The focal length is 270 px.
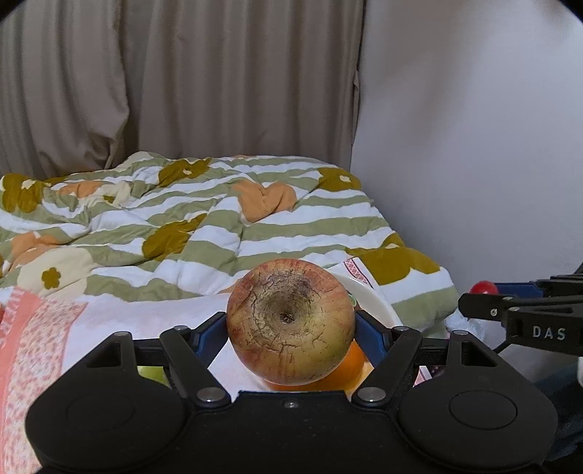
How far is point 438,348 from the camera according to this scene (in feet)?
0.287

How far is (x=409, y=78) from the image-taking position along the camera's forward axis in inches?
31.17

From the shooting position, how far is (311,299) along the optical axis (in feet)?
0.425

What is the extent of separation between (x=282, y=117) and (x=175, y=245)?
3.020 feet

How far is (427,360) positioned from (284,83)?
4.412 ft

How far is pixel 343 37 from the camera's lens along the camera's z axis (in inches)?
38.31

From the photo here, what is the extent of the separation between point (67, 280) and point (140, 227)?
0.918 ft

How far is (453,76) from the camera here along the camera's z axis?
0.604m

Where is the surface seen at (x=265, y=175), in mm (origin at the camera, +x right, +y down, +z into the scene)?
(-106, -318, 1060)

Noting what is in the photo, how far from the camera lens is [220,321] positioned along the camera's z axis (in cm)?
13.1

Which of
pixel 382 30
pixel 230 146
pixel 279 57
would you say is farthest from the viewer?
pixel 230 146

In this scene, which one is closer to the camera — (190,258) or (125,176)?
(190,258)

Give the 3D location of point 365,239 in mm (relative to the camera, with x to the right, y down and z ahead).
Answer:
(219, -46, 796)

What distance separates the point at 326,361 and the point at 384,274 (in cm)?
49.2

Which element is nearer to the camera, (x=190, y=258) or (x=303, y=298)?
(x=303, y=298)

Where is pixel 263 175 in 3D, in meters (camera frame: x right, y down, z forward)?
(-0.112, -0.318, 1.060)

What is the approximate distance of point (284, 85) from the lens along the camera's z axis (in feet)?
3.708

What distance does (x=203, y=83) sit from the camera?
1034 mm

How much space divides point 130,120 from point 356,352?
1.324 m

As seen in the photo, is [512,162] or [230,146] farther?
[230,146]

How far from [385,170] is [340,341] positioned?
1.104 meters

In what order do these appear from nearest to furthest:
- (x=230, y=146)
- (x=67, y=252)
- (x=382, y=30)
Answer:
(x=67, y=252)
(x=382, y=30)
(x=230, y=146)

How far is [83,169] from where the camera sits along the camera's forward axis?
3.284 feet
